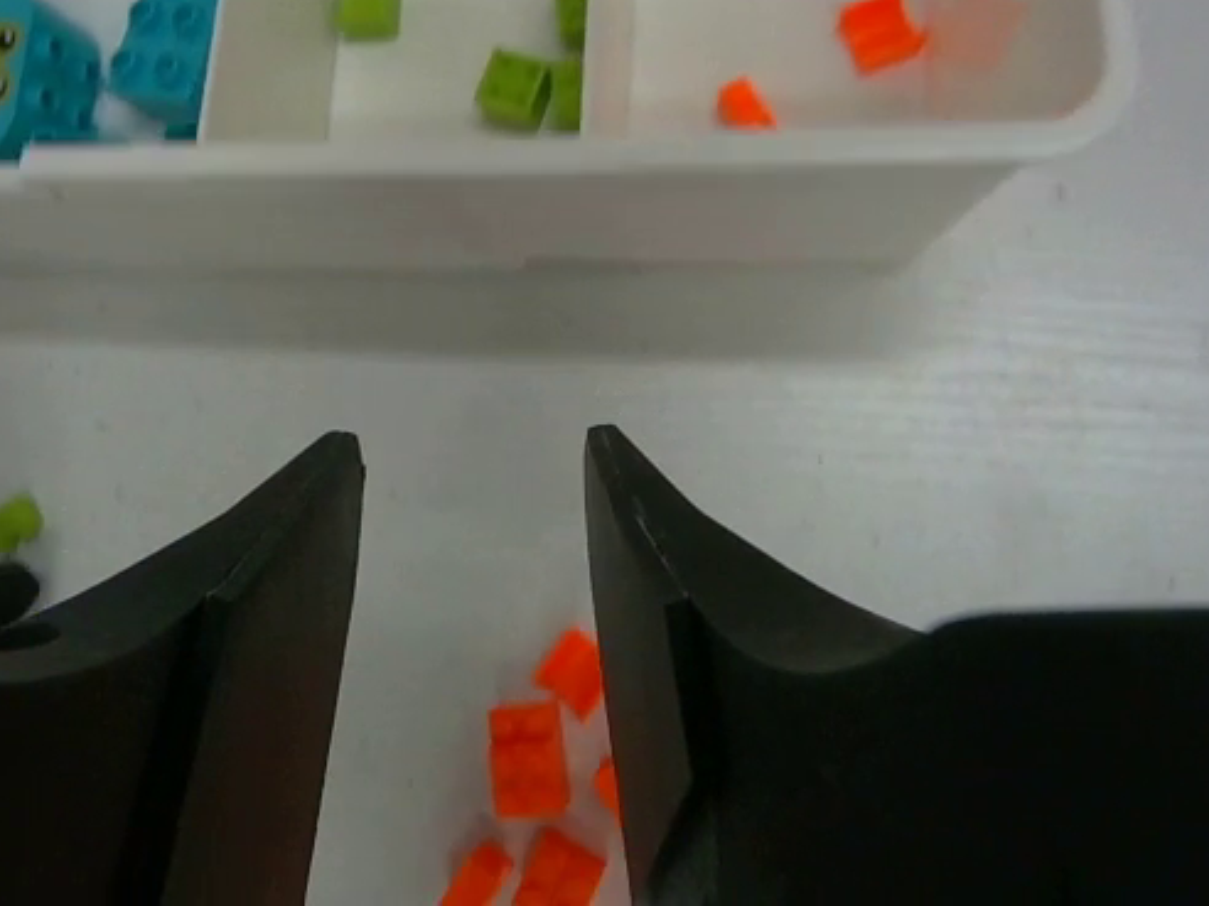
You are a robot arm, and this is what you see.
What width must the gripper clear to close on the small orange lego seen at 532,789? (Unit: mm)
17 mm.
